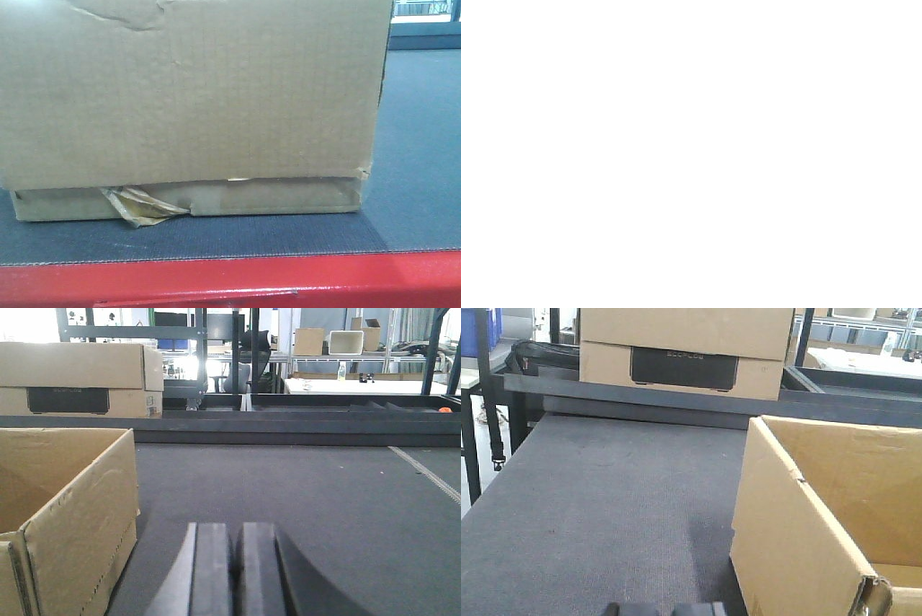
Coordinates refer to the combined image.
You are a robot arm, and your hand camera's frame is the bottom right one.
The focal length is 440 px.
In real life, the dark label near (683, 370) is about 243 millimetres long.
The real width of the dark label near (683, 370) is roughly 75 millimetres.
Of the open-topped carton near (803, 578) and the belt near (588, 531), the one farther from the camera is the belt.
